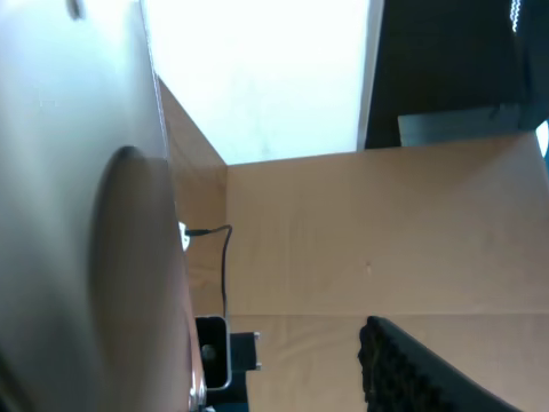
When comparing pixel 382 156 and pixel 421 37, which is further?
pixel 382 156

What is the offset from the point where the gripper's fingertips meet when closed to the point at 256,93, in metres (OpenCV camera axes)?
(-0.028, -0.257, 0.642)

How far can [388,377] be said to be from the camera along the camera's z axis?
8.2 centimetres

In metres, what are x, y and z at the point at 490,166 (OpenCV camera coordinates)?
(0.511, -0.094, 0.920)

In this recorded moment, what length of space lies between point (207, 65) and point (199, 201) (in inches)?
12.07

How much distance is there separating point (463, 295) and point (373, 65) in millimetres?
551

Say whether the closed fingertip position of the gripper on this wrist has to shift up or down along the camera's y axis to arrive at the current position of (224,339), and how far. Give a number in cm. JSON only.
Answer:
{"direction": "down", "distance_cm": 4.8}

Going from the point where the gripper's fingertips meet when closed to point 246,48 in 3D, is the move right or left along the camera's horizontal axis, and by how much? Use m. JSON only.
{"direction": "left", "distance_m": 0.039}

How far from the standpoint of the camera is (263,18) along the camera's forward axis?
0.552m

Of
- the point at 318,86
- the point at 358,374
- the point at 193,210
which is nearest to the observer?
the point at 318,86

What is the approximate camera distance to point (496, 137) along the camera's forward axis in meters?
0.932

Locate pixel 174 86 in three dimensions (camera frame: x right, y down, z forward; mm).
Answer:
(-191, -227, 693)

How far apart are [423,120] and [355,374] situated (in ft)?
2.089

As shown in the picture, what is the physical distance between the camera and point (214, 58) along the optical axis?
0.629 meters

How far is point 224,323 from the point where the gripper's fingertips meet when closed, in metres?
0.144

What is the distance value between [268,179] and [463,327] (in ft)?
1.925

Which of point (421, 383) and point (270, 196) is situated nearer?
point (421, 383)

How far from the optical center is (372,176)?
977mm

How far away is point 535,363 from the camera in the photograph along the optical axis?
80.8cm

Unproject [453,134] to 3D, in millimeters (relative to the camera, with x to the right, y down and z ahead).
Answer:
(448, -180, 968)

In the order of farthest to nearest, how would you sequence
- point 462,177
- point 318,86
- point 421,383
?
point 462,177, point 318,86, point 421,383

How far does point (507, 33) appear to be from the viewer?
2.505ft

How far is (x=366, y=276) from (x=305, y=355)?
0.240 m

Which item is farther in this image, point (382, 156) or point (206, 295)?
point (382, 156)

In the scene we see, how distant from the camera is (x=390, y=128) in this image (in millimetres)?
966

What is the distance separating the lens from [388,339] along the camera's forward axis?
0.269 feet

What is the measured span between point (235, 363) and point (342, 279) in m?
0.731
